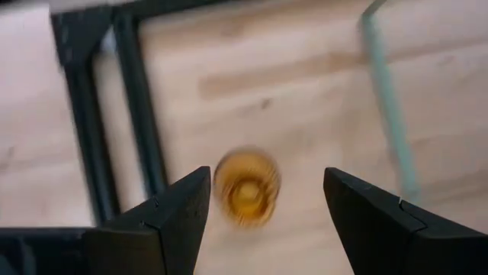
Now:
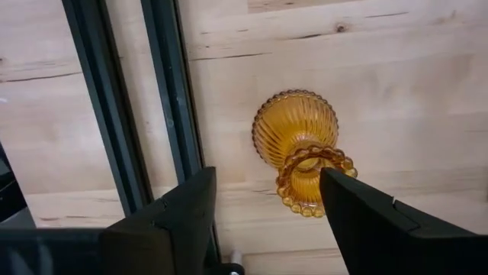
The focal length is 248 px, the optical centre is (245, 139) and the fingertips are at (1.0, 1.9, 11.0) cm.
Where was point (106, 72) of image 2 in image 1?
[97, 153]
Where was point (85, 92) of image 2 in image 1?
[77, 171]
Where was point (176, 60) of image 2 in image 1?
[151, 136]
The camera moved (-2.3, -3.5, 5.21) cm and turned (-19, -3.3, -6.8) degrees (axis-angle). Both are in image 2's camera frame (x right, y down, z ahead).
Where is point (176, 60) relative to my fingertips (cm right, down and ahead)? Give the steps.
In image 1: (151, 136)
Lens distortion: small
Corrected for the turn = (151, 136) rotated by (19, 3.3, 6.8) degrees = (167, 40)
Parallax in y = 40 − 60 = -20 px
Pixels from centre = 40 − 139 = -99 px
Depth = (focal length × move down − pixels from centre × move ahead) ÷ parallax = (248 × (-3.5) − (-99) × 5.21) ÷ (-20) = (-868 − (-515.79)) ÷ (-20) = -352.21 ÷ (-20) = 17.6 cm
Right of the camera = (x − centre x) × depth ÷ focal length = (176 − 245) × 17.6 ÷ 248 = -4.9 cm
Down from the camera = (y − centre y) × depth ÷ focal length = (60 − 139) × 17.6 ÷ 248 = -5.6 cm
Offset = (right, down, depth) − fingertips = (-4.9, -5.6, 17.6) − (1.0, 1.9, 11.0) = (-5.9, -7.5, 6.6) cm
Between the fingers? no
